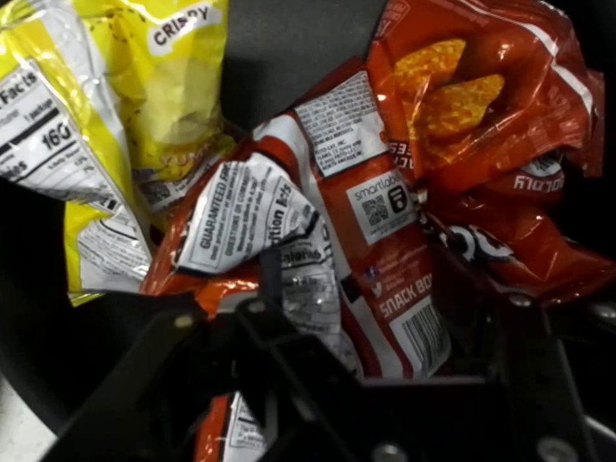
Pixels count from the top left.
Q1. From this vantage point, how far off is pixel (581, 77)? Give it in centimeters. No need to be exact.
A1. Approx. 17 centimeters.

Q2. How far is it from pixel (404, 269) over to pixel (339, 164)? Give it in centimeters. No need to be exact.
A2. Approx. 5 centimeters.

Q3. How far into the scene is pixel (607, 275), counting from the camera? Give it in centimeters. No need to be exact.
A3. Approx. 20 centimeters.

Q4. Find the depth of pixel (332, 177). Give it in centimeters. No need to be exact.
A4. Approx. 18 centimeters.

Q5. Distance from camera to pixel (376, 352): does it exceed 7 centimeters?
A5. Yes.

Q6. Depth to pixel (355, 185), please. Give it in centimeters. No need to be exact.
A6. Approx. 18 centimeters.

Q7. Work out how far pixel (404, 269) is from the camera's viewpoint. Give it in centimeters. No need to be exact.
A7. Approx. 19 centimeters.

